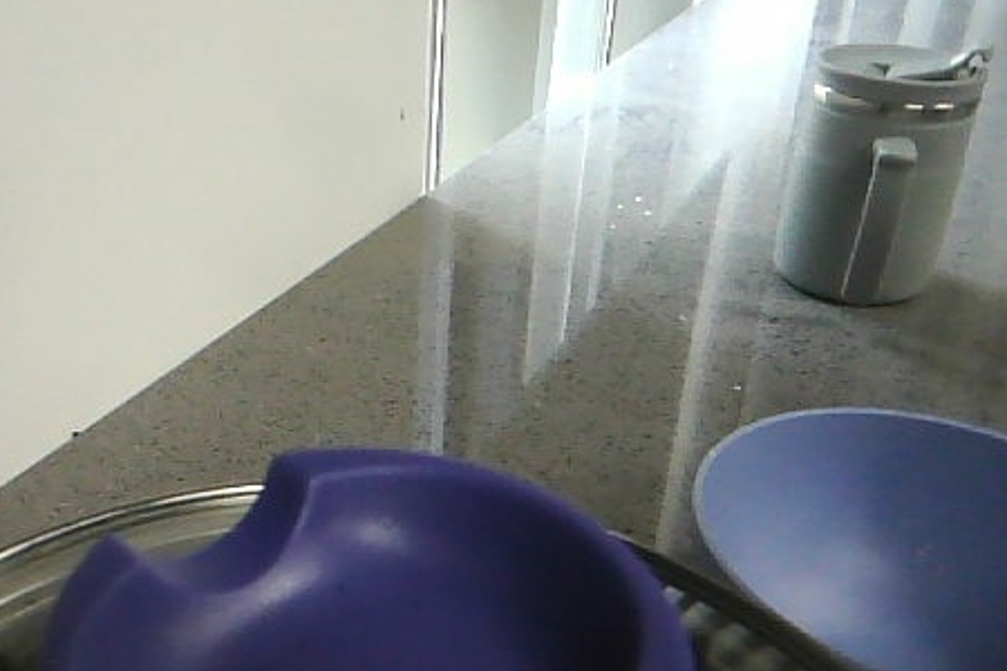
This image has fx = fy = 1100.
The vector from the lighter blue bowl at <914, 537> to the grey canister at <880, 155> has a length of 245 millimeters.
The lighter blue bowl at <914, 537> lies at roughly 396 millimeters from the camera.
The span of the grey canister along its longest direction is 144 millimeters.
